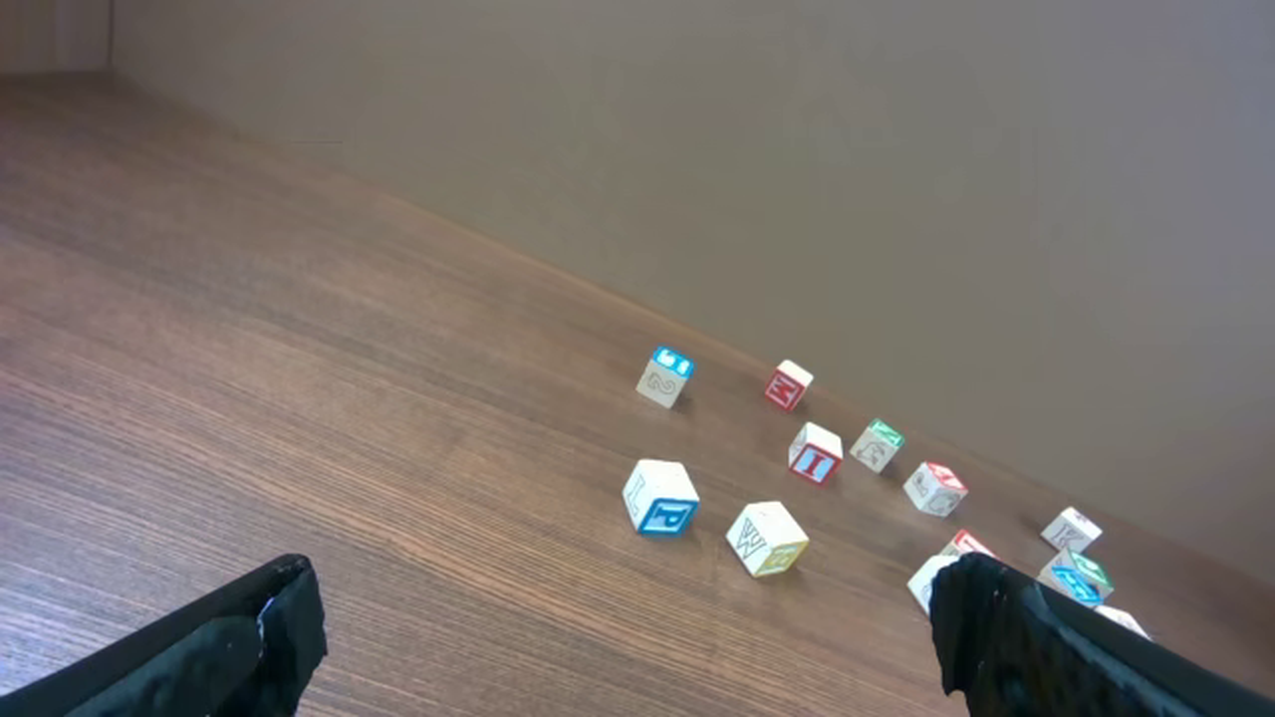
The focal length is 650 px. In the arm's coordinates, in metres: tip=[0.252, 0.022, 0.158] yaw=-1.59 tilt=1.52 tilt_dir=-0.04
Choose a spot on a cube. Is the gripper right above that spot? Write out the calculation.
Cube: at (767, 538)
Where the gripper would land: below the picture
Gap right in the picture: about 0.141 m
Gap up in the picture: about 0.204 m
Picture right, in the arm's axes = (cos(yaw), sin(yaw)) = (cos(-1.59), sin(-1.59)) = (-0.019, -1.000)
Picture up, in the arm's axes = (-sin(yaw), cos(yaw)) = (1.000, -0.019)
Move = gap right * picture right + gap up * picture up = 0.141 * (-0.019, -1.000) + 0.204 * (1.000, -0.019) = (0.201, -0.145) m
Target = tip + move = (0.252, 0.022) + (0.201, -0.145) = (0.453, -0.123) m
Length of the move = sqrt(0.201^2 + (-0.145)^2) = 0.248 m
Lined up (within 0.02 m)? 0.248 >= 0.02, so no
